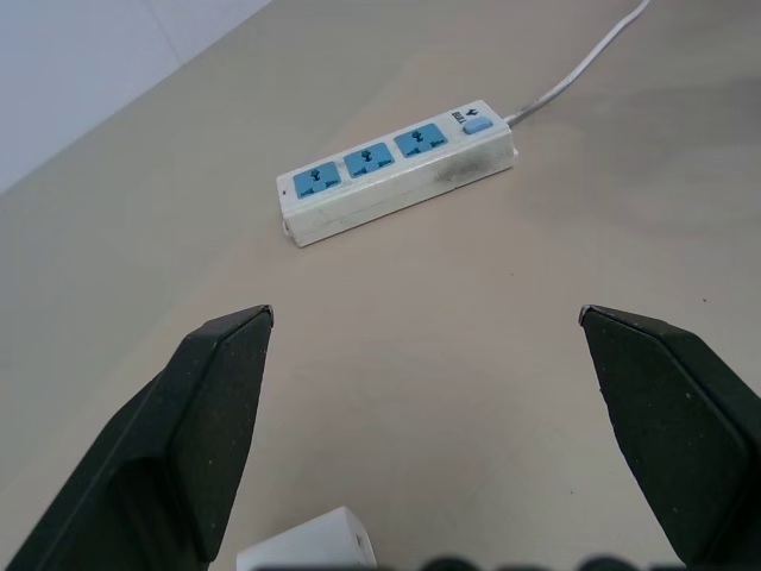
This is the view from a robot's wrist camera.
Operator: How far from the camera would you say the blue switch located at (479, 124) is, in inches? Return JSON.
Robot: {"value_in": 13.0}
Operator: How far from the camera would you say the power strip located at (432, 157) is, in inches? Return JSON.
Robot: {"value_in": 12.9}
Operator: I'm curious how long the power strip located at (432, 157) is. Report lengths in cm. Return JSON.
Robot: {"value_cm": 17.0}
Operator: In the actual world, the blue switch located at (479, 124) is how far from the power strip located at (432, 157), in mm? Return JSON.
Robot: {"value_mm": 43}
